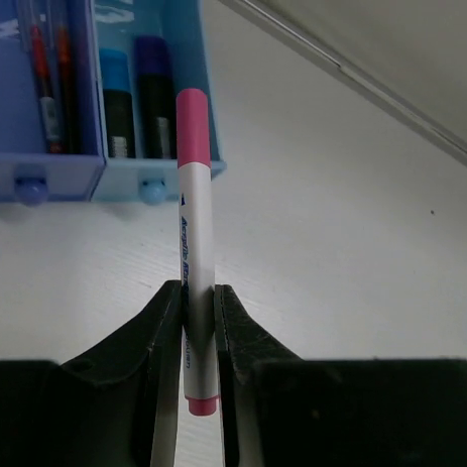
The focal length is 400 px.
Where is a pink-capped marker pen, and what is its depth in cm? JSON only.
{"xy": [193, 128], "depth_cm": 15.1}
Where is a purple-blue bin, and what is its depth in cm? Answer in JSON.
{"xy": [15, 170], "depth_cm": 21.0}
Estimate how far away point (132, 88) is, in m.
0.302
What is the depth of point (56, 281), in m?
0.262
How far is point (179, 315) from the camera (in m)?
0.124
